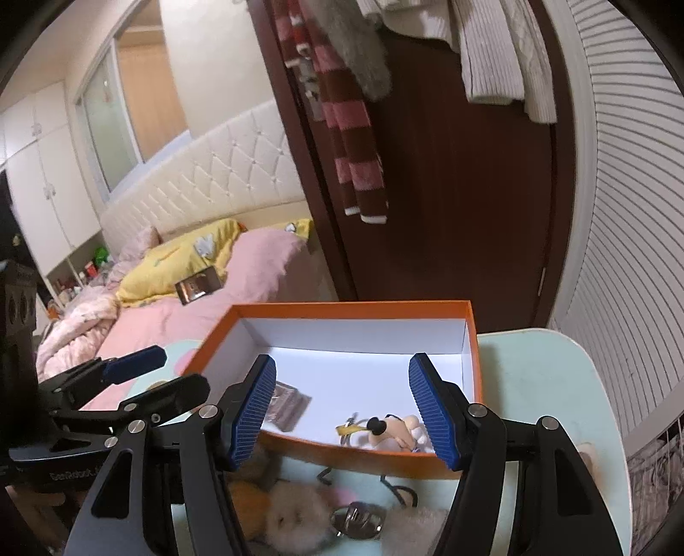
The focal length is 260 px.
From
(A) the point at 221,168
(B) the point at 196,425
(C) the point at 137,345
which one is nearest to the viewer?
(B) the point at 196,425

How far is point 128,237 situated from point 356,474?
5.578 ft

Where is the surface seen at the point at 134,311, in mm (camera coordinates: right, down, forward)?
(-769, 83, 767)

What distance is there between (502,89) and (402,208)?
475 millimetres

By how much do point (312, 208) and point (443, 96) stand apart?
518mm

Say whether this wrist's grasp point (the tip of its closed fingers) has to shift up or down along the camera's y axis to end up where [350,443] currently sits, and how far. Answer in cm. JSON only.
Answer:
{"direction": "down", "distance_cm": 10.2}

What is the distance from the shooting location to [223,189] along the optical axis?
2.791ft

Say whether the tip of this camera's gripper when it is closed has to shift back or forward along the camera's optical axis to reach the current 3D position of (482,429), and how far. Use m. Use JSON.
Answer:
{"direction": "back", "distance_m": 0.067}

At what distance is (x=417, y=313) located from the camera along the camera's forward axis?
0.229m

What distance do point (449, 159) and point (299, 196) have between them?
469mm

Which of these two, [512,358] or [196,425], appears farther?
[512,358]

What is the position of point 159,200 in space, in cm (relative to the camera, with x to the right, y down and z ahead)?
(-82.9, -40.7, 95.9)

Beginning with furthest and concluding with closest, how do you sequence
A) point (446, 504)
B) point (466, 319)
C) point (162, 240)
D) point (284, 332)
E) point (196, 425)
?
point (162, 240), point (284, 332), point (466, 319), point (446, 504), point (196, 425)

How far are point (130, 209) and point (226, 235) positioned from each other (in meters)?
0.804

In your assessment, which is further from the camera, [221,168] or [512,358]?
[221,168]

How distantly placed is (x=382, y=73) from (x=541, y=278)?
0.811 meters

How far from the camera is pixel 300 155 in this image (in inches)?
26.69

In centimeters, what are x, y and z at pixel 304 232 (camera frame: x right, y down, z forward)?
(-11.3, -18.0, 82.7)

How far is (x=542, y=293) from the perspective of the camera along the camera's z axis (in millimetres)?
752

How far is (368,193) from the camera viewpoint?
2.122 feet

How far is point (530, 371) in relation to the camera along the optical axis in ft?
0.645

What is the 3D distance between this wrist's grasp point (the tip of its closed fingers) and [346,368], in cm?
15.9

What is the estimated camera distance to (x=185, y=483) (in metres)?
0.041

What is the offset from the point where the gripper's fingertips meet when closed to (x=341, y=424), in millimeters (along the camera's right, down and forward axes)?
(0, 93, 101)

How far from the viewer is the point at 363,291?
1.006 meters

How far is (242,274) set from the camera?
709 millimetres

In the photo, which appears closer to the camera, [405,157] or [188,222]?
[405,157]
